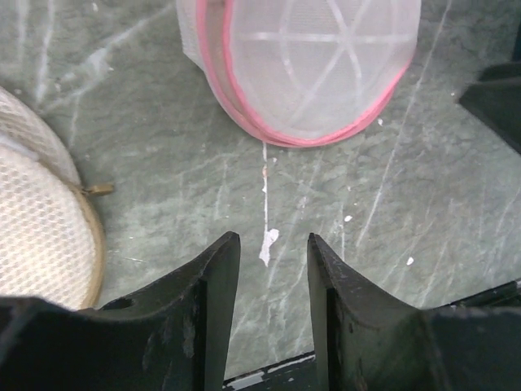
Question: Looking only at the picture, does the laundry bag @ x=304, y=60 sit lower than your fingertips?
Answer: no

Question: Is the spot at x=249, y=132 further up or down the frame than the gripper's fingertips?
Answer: up

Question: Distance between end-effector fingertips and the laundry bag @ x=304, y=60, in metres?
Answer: 0.135

